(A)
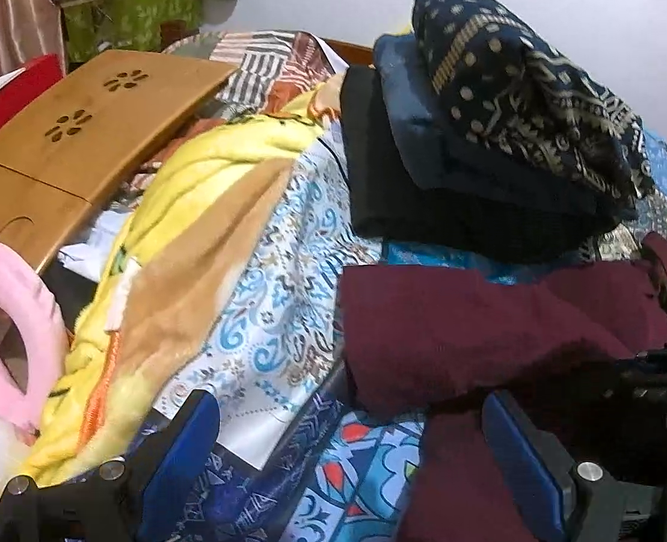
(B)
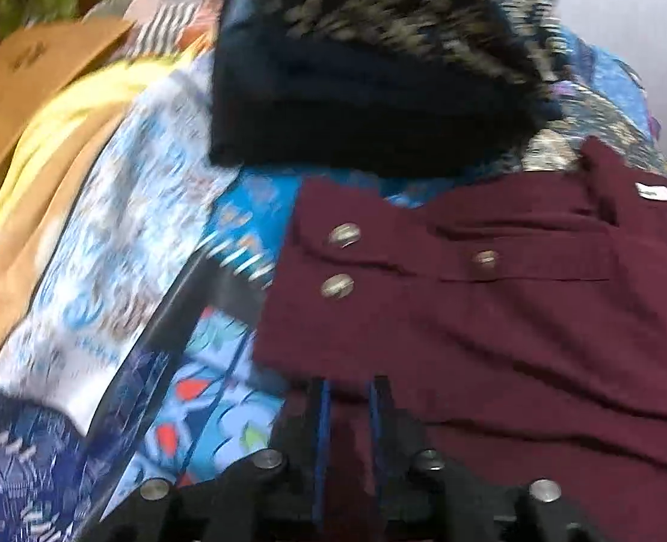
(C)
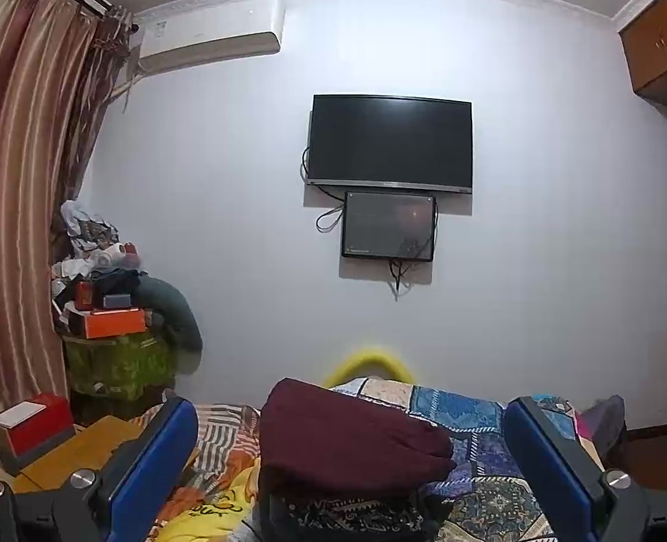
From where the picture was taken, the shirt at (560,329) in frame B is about 16.4 centimeters away.
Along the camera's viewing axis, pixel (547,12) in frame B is 17.3 centimeters out.
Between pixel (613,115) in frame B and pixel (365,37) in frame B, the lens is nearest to pixel (365,37) in frame B.
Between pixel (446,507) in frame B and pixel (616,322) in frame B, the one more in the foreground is pixel (446,507) in frame B.
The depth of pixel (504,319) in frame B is 17.8 centimeters.
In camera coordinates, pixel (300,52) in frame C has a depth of 166.4 centimeters.
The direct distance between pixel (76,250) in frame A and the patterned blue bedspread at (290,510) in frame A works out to 33.9 centimeters.
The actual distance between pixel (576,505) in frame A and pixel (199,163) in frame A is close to 30.0 centimeters.
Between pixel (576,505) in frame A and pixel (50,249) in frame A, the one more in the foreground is pixel (576,505) in frame A.
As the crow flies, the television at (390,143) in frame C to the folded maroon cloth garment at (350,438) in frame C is 138.9 centimeters.
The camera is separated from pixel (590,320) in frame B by 16.3 centimeters.
